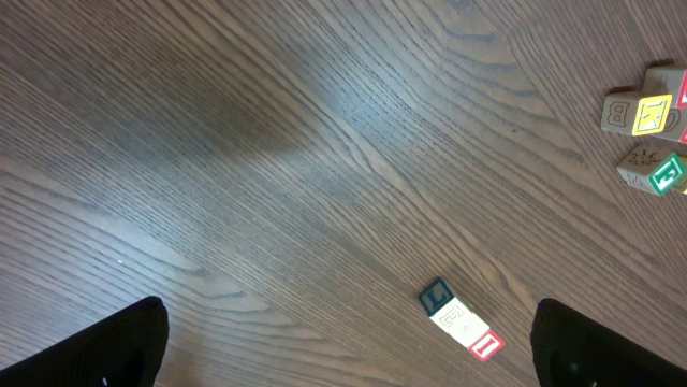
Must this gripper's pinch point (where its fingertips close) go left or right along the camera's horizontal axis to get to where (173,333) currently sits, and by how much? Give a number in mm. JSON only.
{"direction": "left", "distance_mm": 44}

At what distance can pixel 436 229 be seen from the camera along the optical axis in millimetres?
309

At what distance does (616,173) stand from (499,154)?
0.132 m

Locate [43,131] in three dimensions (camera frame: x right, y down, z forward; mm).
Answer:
(-194, -40, 222)

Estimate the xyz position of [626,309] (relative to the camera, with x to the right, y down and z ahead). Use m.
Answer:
(0.328, 0.134, 0.403)

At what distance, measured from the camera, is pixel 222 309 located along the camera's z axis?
29.7cm

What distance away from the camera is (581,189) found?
0.325 metres

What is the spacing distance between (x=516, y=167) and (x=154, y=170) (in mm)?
289

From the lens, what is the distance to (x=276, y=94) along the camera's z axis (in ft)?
0.792

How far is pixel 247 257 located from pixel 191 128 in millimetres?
109

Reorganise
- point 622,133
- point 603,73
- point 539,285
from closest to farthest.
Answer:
point 603,73
point 622,133
point 539,285

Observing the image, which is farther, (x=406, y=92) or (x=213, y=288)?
(x=213, y=288)

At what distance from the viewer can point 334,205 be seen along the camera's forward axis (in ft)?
0.924

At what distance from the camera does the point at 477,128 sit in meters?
0.281

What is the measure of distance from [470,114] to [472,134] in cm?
1.7

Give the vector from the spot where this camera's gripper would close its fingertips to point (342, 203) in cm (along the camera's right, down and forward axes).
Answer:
(-0.1, -2.6, 18.7)

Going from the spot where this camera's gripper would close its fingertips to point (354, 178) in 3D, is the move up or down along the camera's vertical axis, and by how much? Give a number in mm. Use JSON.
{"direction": "up", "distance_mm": 46}

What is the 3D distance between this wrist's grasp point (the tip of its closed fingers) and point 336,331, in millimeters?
254

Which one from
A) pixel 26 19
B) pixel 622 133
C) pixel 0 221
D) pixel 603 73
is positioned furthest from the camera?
pixel 622 133

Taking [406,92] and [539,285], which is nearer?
[406,92]

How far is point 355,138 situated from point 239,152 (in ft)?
0.281

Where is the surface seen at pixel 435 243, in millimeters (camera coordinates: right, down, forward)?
(81, 44, 315)

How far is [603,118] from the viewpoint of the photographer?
0.973 feet

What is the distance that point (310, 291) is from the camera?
12.12 inches

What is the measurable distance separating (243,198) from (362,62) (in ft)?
0.433

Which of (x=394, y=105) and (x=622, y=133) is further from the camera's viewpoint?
(x=622, y=133)

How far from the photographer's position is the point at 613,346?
2.71 inches
